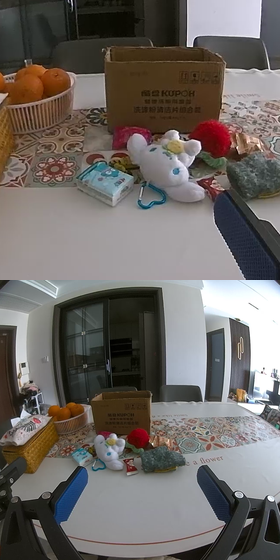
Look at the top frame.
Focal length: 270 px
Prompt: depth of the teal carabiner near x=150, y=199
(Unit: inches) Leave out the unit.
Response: 15

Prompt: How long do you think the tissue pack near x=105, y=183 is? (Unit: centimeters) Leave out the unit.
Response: 8

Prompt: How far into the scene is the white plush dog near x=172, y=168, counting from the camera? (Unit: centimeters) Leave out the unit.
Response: 37

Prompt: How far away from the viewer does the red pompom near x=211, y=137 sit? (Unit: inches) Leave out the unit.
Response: 17

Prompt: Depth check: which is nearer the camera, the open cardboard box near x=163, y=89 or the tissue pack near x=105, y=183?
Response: tissue pack

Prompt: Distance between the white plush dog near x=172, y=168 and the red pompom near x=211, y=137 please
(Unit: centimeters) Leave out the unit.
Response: 10

